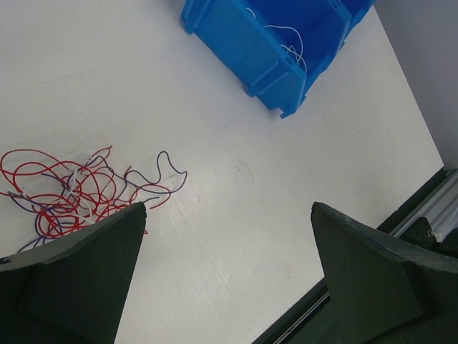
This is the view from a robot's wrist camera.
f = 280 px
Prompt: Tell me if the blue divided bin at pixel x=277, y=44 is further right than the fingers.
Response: Yes.

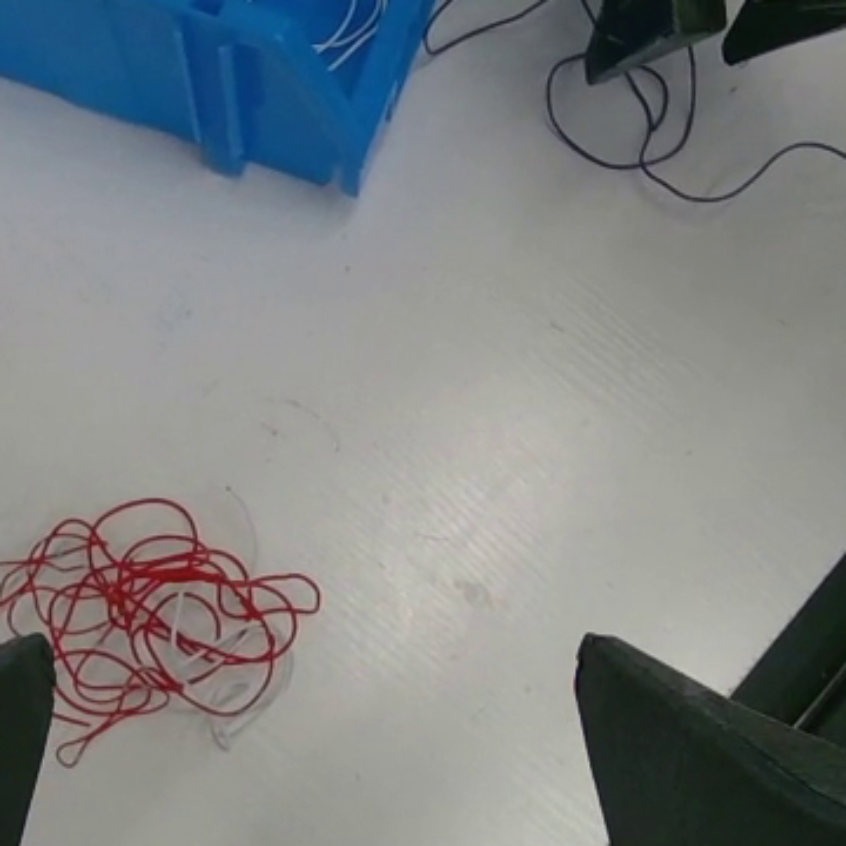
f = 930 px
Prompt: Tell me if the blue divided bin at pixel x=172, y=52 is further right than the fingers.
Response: No.

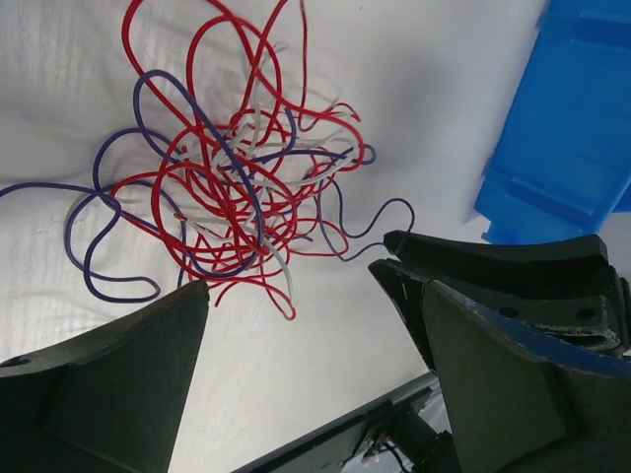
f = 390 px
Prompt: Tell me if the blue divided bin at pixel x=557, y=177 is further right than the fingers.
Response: Yes.

